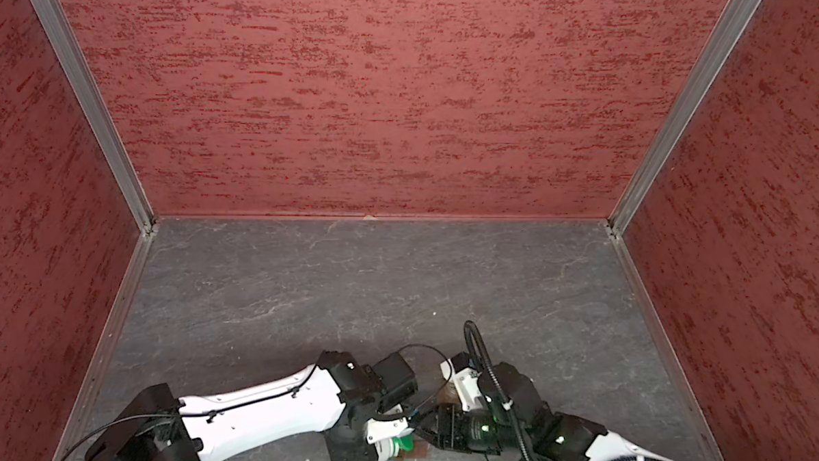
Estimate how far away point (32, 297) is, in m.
0.85
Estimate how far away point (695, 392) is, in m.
1.00
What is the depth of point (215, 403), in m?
0.49
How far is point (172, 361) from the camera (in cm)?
100.3
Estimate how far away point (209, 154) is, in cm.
112.9
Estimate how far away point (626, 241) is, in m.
1.26
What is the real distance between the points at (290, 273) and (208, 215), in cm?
31.4
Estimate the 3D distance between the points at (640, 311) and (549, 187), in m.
0.35
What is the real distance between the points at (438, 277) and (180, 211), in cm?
68.2
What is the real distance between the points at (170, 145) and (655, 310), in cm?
116.2
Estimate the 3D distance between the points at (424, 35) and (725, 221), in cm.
64.9
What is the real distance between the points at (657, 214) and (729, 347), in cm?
34.8
